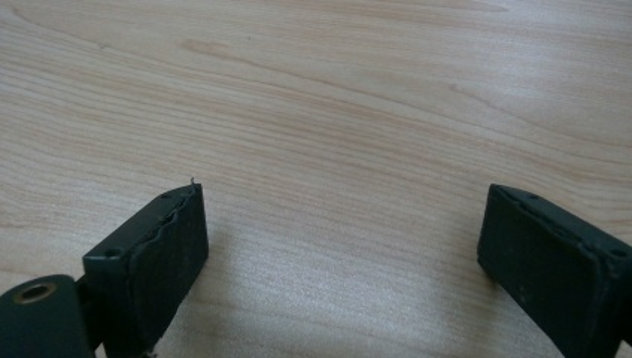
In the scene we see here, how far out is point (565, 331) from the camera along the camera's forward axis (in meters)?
0.06

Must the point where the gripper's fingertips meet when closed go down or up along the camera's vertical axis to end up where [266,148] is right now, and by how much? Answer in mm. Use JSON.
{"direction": "up", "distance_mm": 18}

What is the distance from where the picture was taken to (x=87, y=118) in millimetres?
125

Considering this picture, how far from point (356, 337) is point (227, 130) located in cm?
8.4

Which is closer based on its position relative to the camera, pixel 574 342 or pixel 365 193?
pixel 574 342

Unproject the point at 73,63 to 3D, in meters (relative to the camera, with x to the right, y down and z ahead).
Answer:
(-0.105, -0.050, 0.139)

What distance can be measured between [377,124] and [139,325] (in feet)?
0.32

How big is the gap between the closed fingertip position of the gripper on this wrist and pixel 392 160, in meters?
0.02

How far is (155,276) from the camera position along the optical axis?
0.208 ft

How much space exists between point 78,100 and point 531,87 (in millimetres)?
185

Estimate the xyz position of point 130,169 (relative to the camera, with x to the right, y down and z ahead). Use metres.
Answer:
(-0.066, -0.003, 0.114)

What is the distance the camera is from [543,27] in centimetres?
15.1

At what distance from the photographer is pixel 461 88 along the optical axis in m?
0.13

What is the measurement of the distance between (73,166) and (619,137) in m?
0.20

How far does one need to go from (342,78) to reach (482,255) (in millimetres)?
85

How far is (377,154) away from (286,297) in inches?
2.29

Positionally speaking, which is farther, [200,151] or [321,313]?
[200,151]

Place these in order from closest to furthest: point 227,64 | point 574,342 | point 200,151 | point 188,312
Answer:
point 574,342
point 188,312
point 200,151
point 227,64

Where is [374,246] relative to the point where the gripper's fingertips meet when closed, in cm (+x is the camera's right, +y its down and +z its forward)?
(1.0, 1.5, -1.1)

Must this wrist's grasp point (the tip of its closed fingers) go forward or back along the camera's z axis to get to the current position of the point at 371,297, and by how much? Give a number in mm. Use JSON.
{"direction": "back", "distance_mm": 18}

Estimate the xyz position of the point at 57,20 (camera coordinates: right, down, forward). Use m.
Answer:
(-0.122, -0.075, 0.153)

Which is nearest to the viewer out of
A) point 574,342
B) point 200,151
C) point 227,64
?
point 574,342

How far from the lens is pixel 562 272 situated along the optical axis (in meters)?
0.06

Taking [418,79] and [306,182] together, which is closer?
[306,182]

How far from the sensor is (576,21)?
0.15 meters

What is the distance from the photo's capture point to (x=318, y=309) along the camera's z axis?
3.65 inches

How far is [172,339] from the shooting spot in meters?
0.09
